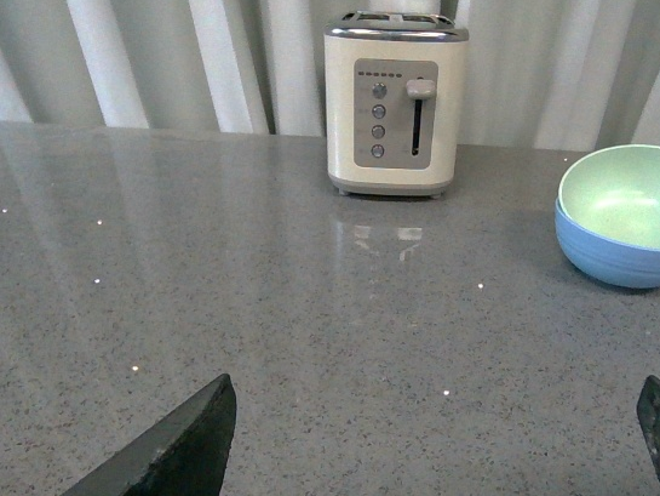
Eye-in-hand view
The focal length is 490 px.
After going 50 cm forward, am I still short of the blue bowl @ column 614, row 262? Yes or no?

No.

Work out how far left or right the blue bowl @ column 614, row 262 is from the claw. Reply in plain English.

To be in line with the blue bowl @ column 614, row 262, the fingertips should slide 17.4 cm right.

How far are you from the green bowl @ column 644, row 195? Measure from the fingertips. Reply in plain English.

Measured from the fingertips, the green bowl @ column 644, row 195 is 44.9 cm away.

